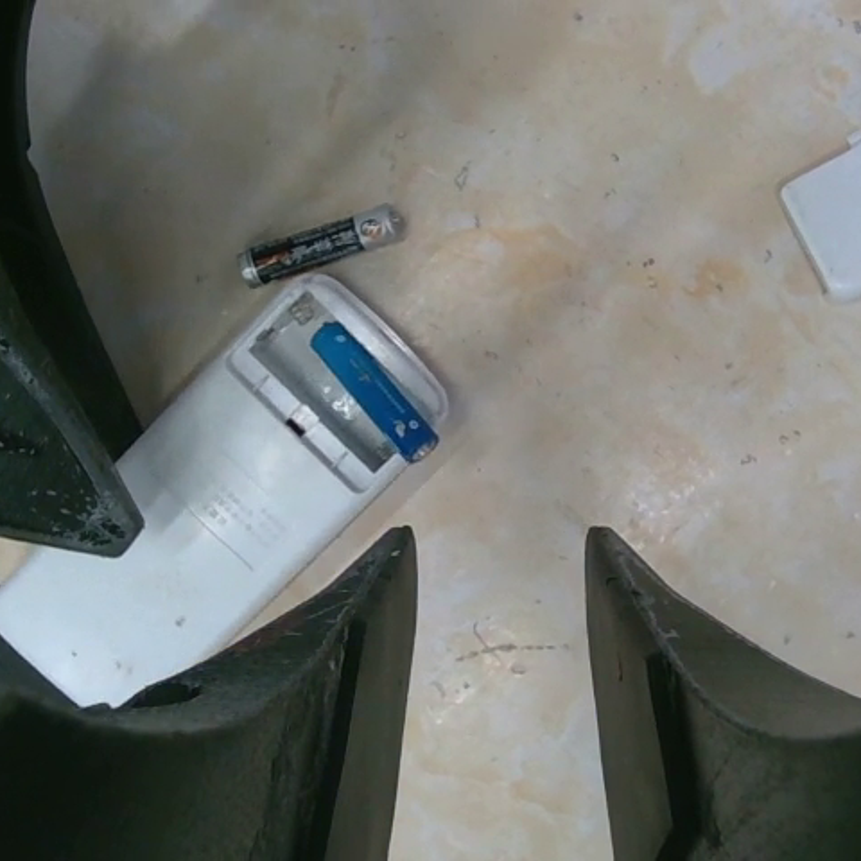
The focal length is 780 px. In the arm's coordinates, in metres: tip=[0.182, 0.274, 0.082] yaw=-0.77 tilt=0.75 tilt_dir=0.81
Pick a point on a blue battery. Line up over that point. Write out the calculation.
Blue battery: at (356, 368)
Going straight down, the gripper lands at: (507, 480)
Gap right in the image ≈ -0.038 m
Gap up in the image ≈ 0.031 m
Image right, in the arm's axes = (cos(yaw), sin(yaw)) = (cos(-0.77), sin(-0.77)) = (0.718, -0.696)
Image up, in the arm's axes = (-sin(yaw), cos(yaw)) = (0.696, 0.718)
Move = gap right × image right + gap up × image up = -0.038 × (0.718, -0.696) + 0.031 × (0.696, 0.718) = (-0.006, 0.049) m
New position = tip + move = (0.182, 0.274) + (-0.006, 0.049) = (0.176, 0.323) m
Length of the move = √((-0.006)² + 0.049²) = 0.049 m
Lined up before the move (within 0.02 m)? 0.049 ≥ 0.02, so no
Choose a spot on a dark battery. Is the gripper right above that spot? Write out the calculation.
Dark battery: at (291, 255)
Going straight down, the gripper lands at: (507, 480)
Gap right in the image ≈ -0.055 m
Gap up in the image ≈ 0.060 m
Image right, in the arm's axes = (cos(yaw), sin(yaw)) = (cos(-0.77), sin(-0.77)) = (0.718, -0.696)
Image up, in the arm's axes = (-sin(yaw), cos(yaw)) = (0.696, 0.718)
Move = gap right × image right + gap up × image up = -0.055 × (0.718, -0.696) + 0.060 × (0.696, 0.718) = (0.002, 0.081) m
New position = tip + move = (0.182, 0.274) + (0.002, 0.081) = (0.184, 0.355) m
Length of the move = √(0.002² + 0.081²) = 0.081 m
Lined up (within 0.02 m)? 0.081 ≥ 0.02, so no
